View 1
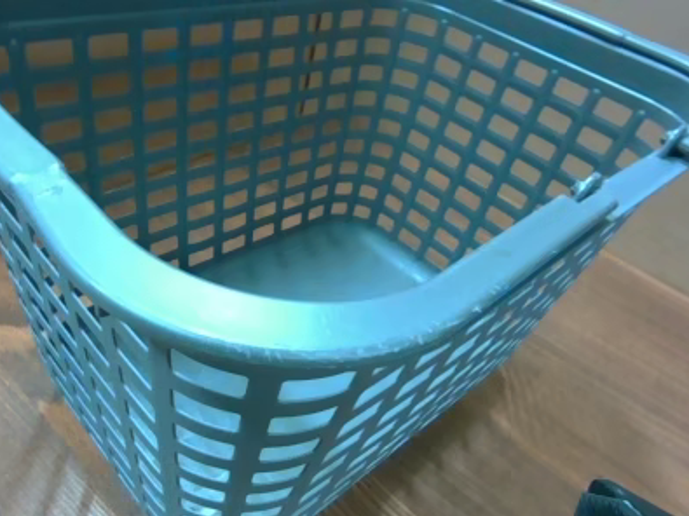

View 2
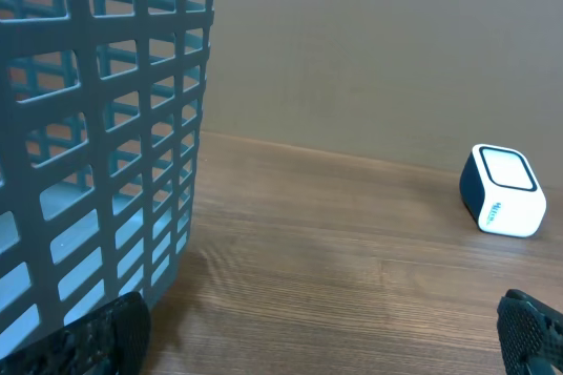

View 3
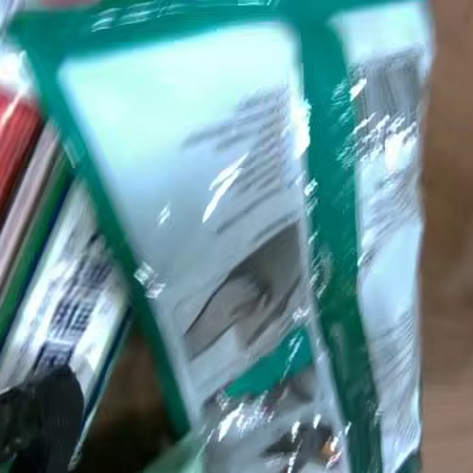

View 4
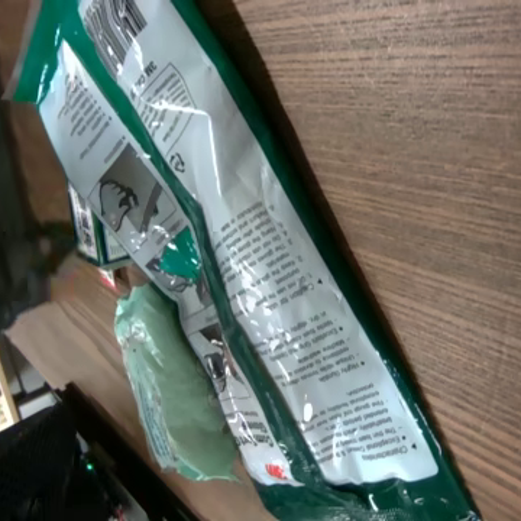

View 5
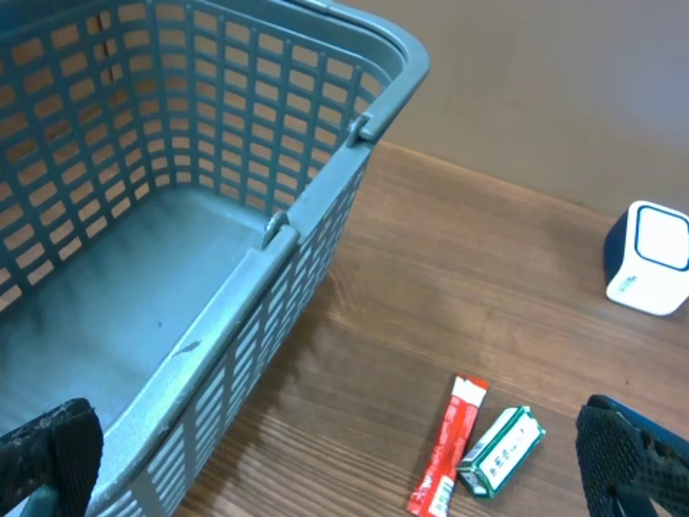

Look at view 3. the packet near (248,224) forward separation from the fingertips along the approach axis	4.6cm
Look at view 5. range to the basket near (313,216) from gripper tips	13.4cm
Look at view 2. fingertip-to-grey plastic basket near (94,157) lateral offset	9.5cm left
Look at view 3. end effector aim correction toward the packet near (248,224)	1.5cm left, then 1.9cm up
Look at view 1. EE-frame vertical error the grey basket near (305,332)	1.3cm up
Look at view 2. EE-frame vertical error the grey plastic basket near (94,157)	2.3cm up
